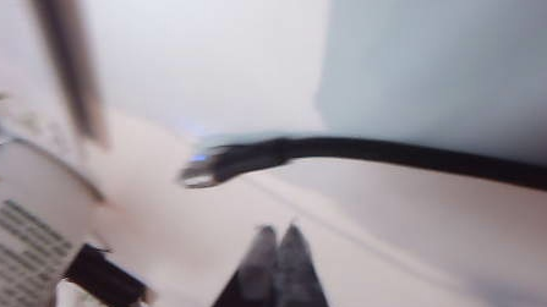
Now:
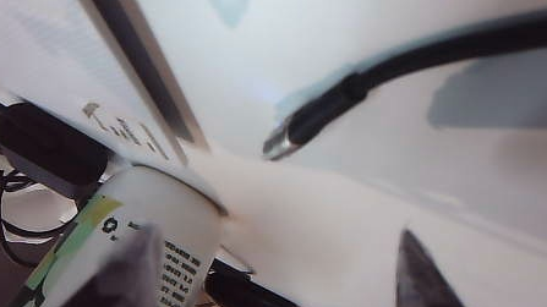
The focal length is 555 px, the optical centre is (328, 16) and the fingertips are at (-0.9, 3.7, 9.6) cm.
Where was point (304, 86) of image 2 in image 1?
[234, 133]
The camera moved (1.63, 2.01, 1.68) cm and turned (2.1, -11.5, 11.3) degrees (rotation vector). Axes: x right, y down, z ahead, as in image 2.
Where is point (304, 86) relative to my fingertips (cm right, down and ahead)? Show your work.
Same point in image 1: (234, 133)
Lens distortion: small
With the camera's turn undone = (234, 133) rotated by (-2.1, 11.5, -11.3) degrees = (372, 158)
Disparity in y = 158 − 86 = 72 px
Pixels from centre = 158 − 16 = 142 px
Depth = (focal length × move down − pixels from centre × move ahead) ÷ disparity = (555 × 2.01 − 142 × 1.68) ÷ 72 = (1115.55 − 238.56) ÷ 72 = 876.99 ÷ 72 = 12.2 cm
Right of the camera = (x − centre x) × depth ÷ focal length = (304 − 328) × 12.2 ÷ 555 = -0.5 cm
Down from the camera = (y − centre y) × depth ÷ focal length = (86 − 16) × 12.2 ÷ 555 = 1.5 cm
From the fingertips = (right, down, depth) − fingertips = (-0.5, 1.5, 12.2) − (-0.9, 3.7, 9.6) = (0.4, -2.2, 2.6) cm
Between the fingers? no
